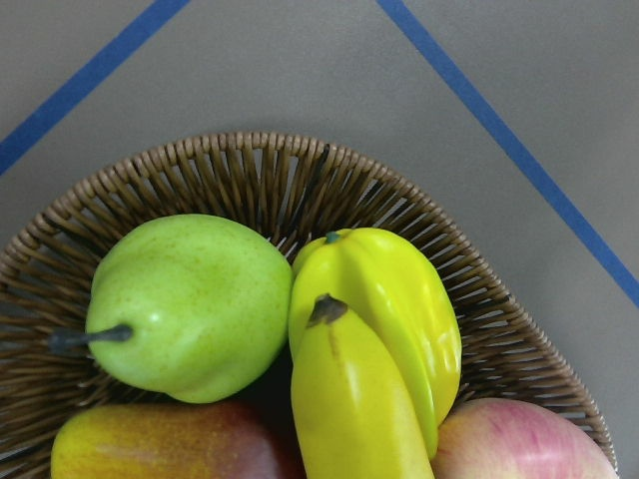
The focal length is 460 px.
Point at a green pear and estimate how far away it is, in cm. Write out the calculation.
Location: (194, 286)
Edge pixels: (92, 291), (286, 323)
Size in pixels = √((286 - 92)² + (323 - 291)²) = 197 px
Real size ≈ 6.5 cm
Depth = focal length · real size / size in pixels = 460 · 6.5 / 197 = 15.2 cm
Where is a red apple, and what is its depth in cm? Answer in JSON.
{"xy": [493, 438], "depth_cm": 18.1}
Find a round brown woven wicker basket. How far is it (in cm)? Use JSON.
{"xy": [294, 187], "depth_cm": 20.0}
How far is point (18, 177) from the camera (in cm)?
20.2
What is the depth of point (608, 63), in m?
0.25
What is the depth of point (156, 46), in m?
0.21
